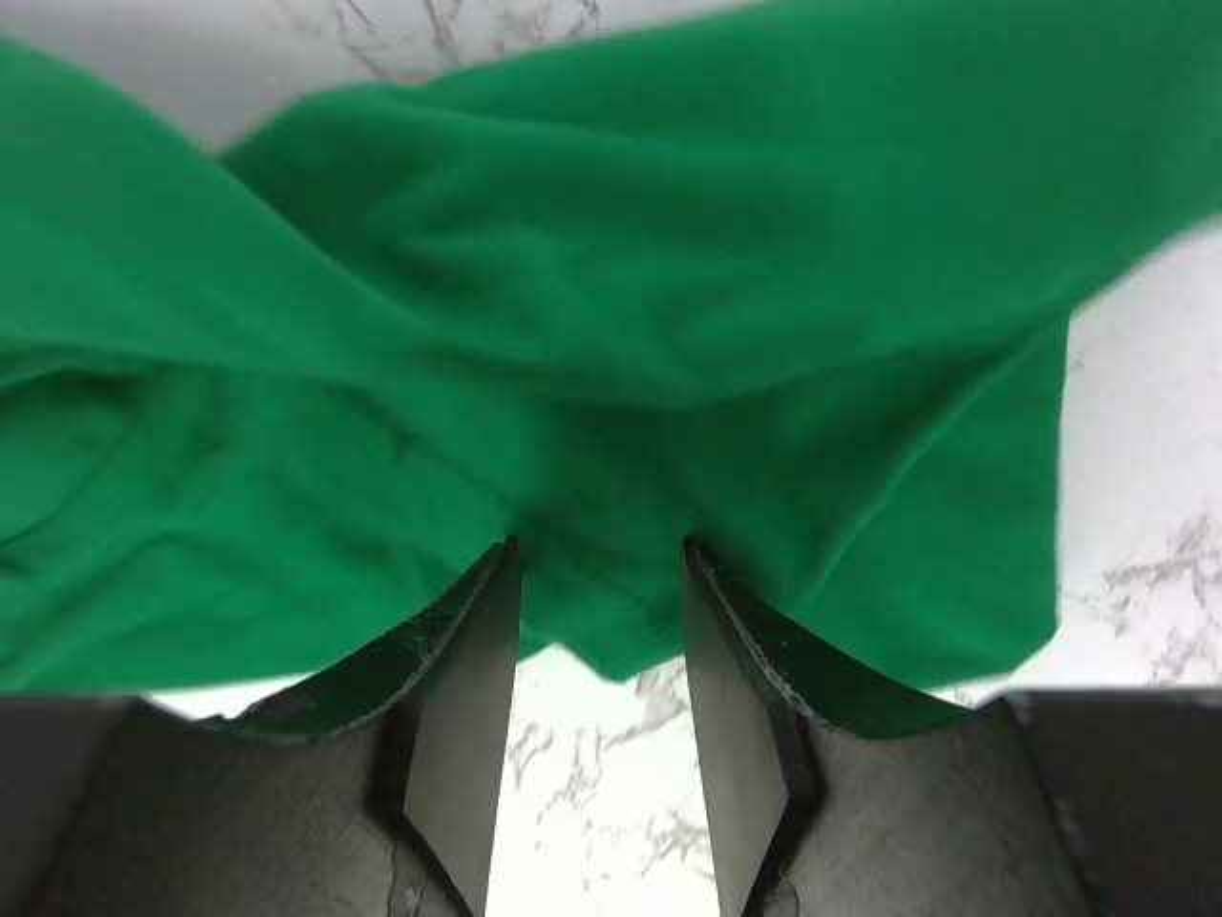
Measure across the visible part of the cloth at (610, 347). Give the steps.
Physical size ≈ 13.9 cm
Opposite edges: (608, 38), (613, 676)
Apparent size = √((613 - 608)² + (676 - 38)²) = 638 px
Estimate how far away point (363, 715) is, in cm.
7.1
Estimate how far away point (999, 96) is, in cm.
13.6
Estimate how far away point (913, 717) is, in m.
0.069
